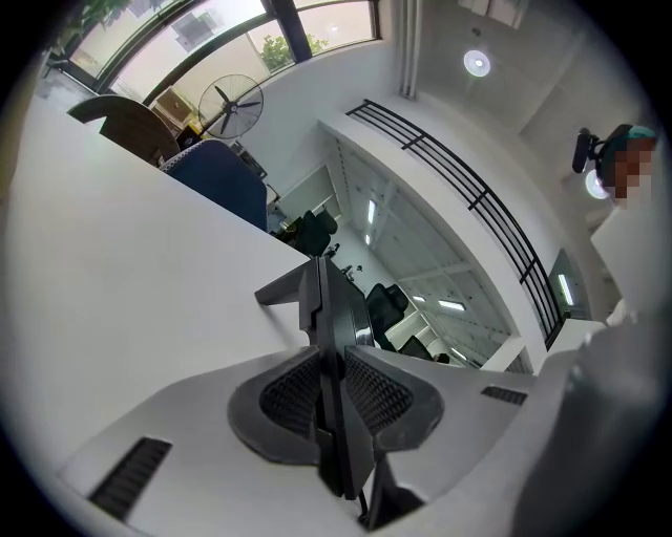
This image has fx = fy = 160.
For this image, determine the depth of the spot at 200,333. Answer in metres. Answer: Estimated at 0.098 metres.
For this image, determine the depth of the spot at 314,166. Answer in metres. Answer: Estimated at 3.641 metres.
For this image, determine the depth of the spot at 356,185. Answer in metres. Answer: Estimated at 4.245 metres.
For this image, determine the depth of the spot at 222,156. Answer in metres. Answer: Estimated at 0.320 metres.
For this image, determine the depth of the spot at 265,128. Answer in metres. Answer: Estimated at 2.115 metres.
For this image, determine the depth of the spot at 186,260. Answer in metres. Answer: Estimated at 0.129 metres.
